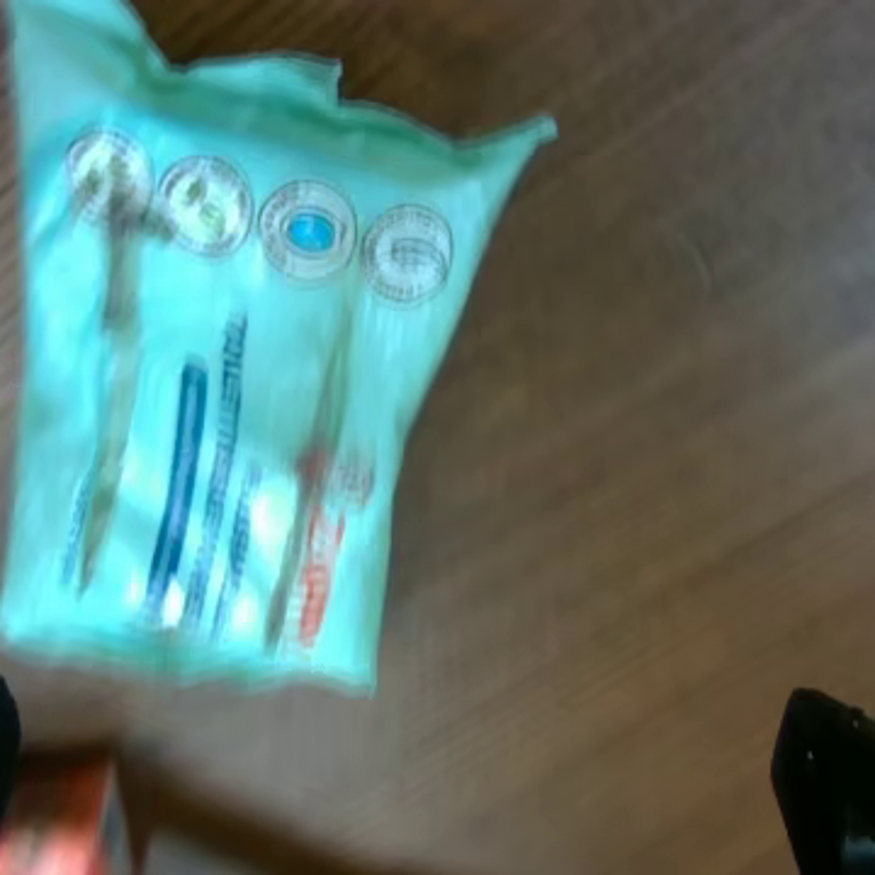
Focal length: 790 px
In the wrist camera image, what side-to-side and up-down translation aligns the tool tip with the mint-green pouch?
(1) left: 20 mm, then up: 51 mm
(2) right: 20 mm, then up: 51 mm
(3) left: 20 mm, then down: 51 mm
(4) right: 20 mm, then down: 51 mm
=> 1
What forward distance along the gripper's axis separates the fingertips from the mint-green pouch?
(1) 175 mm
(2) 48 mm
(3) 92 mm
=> 2
